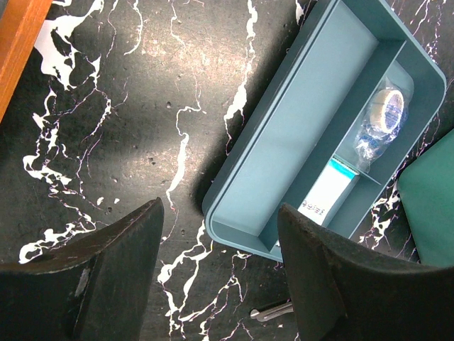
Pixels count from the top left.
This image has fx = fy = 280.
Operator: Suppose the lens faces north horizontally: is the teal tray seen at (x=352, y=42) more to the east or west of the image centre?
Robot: east
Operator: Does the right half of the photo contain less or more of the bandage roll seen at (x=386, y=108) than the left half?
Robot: more
